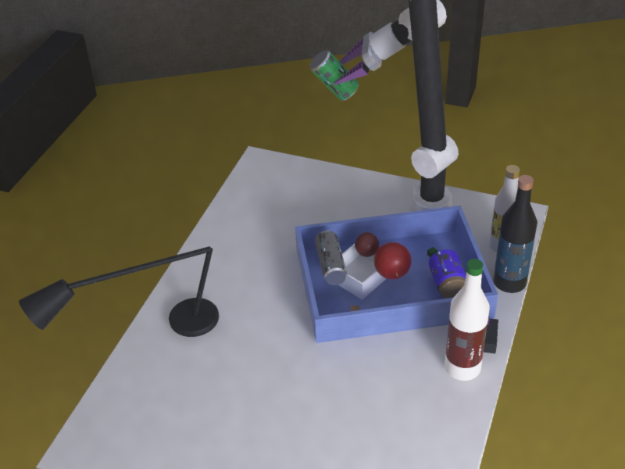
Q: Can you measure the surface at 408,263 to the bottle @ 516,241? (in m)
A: 0.24
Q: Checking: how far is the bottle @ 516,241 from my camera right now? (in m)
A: 2.03
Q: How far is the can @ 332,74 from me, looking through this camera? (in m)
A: 2.33
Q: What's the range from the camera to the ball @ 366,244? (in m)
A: 2.14
